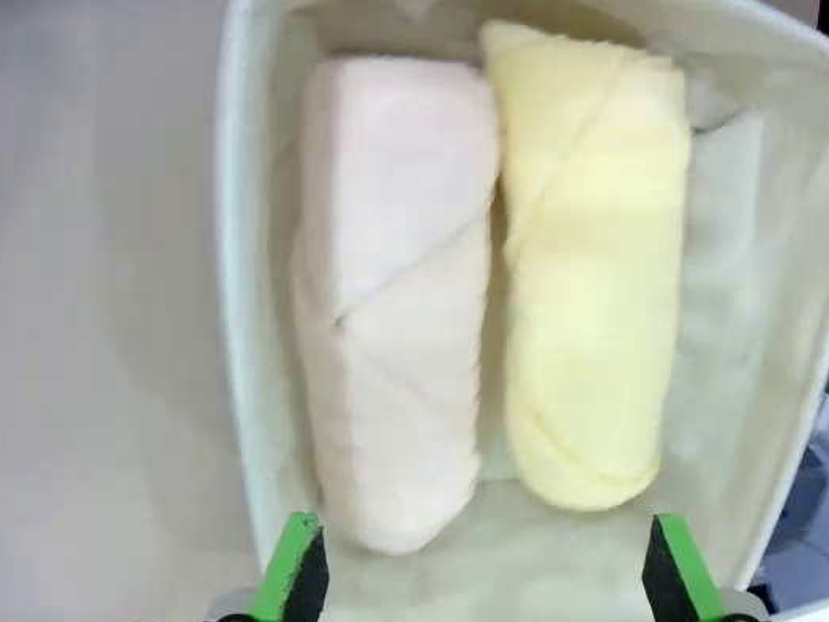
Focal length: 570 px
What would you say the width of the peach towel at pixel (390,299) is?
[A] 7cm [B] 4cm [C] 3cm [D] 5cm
[A] 7cm
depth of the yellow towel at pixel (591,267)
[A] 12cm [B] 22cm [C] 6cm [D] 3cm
[B] 22cm
